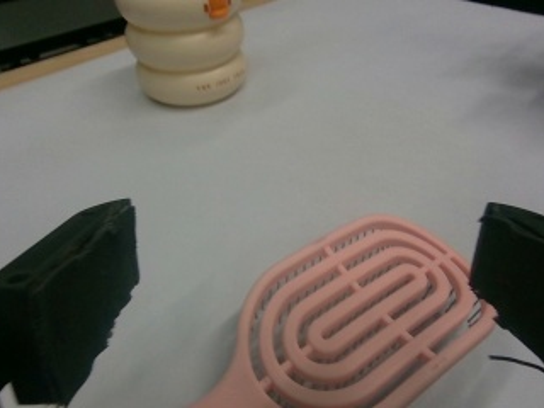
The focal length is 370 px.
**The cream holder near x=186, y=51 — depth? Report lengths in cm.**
29.4 cm

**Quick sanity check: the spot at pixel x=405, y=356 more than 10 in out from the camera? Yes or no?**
no

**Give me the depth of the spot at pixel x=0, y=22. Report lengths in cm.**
138.2 cm

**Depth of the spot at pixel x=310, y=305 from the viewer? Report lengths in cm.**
15.3 cm

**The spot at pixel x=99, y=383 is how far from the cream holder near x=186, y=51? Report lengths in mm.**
241 mm

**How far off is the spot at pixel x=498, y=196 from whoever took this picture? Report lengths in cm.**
24.4 cm

